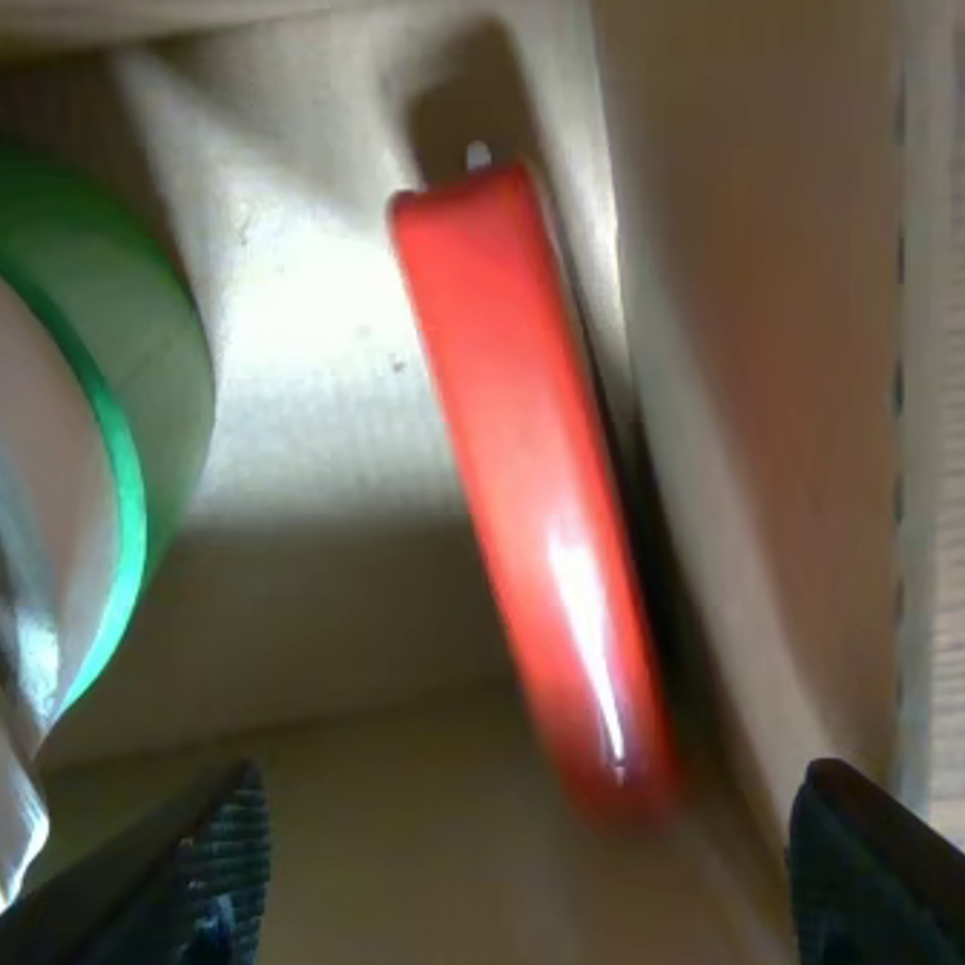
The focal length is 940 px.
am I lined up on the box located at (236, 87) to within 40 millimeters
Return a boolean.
False
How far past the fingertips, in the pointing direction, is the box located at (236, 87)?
87 millimeters.
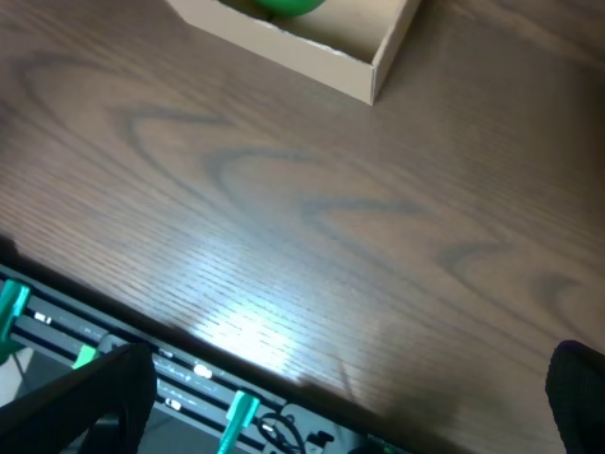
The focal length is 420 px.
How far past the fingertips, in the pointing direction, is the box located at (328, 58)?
252 millimeters.
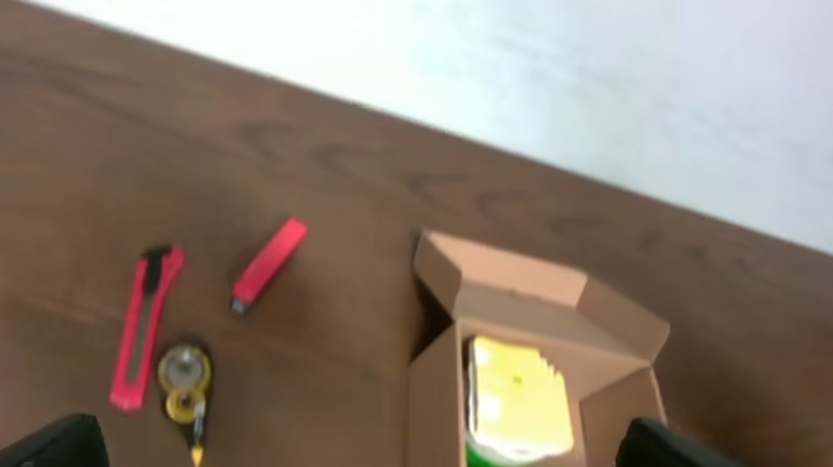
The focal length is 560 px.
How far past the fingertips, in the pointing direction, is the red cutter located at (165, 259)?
364 millimeters.
